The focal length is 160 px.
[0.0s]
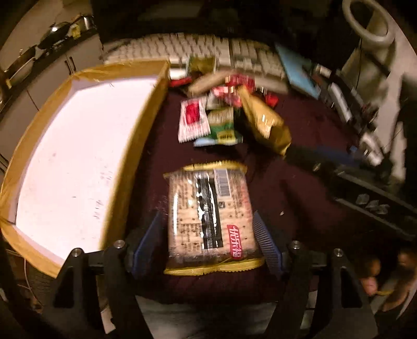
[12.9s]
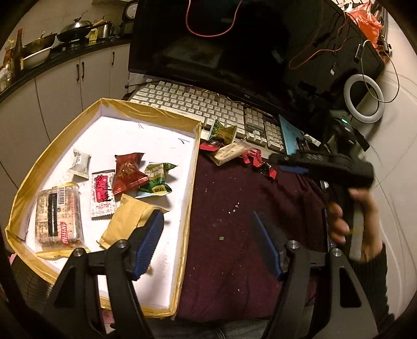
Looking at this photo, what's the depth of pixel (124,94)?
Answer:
Approximately 53.7 inches.
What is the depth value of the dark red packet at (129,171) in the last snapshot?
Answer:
That's 7.3 inches.
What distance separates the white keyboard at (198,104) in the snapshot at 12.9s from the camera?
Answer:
Roughly 14.3 inches.
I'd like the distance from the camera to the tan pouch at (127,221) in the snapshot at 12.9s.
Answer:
The tan pouch at (127,221) in the snapshot at 12.9s sits about 5.8 inches away.
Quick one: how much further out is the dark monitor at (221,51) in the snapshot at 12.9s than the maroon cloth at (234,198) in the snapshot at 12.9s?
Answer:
Roughly 2.3 inches farther from the camera.
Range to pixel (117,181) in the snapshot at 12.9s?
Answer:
7.0 inches or so.
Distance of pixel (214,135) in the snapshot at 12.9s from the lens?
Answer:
About 12.6 inches.
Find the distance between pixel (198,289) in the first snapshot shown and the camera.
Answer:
It's roughly 3.9 inches from the lens.
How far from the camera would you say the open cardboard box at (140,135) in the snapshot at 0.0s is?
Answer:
5.6 inches, roughly.
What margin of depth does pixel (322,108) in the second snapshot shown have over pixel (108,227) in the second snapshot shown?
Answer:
Around 9.1 inches, I think.
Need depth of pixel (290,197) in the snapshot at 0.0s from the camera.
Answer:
Depth: 5.6 inches.
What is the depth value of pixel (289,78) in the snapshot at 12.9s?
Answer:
Depth: 13.2 inches.
